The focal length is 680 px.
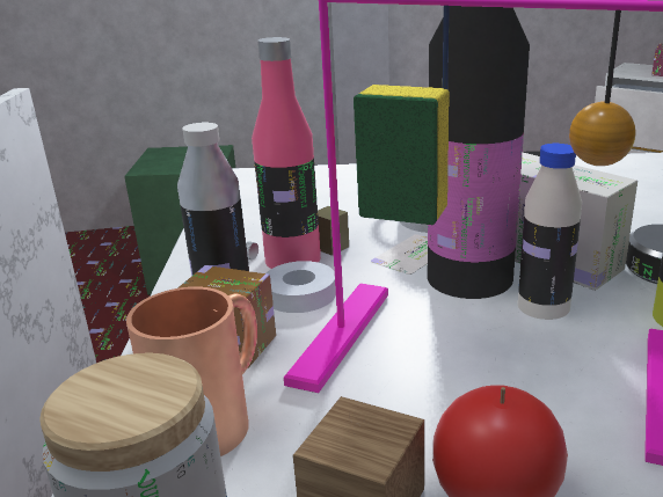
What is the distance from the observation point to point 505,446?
37.2 cm

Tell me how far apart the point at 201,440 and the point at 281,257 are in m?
0.417

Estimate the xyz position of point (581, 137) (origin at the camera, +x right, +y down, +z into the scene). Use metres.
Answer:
(0.162, -0.073, 0.431)

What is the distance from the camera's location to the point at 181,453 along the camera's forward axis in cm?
30.0

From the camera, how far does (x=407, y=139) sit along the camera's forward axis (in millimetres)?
462

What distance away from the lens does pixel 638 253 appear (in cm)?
65.8

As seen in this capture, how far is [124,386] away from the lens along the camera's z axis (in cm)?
31.7

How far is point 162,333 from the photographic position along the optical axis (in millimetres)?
496

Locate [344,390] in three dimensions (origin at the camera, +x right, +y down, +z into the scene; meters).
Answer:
(0.011, 0.111, 0.535)

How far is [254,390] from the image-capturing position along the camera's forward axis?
54.4 centimetres

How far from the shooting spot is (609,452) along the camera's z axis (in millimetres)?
452

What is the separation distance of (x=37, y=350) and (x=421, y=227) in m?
0.569

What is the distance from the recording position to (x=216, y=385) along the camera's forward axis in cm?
45.7

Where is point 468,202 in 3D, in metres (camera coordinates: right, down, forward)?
(0.124, -0.042, 0.608)
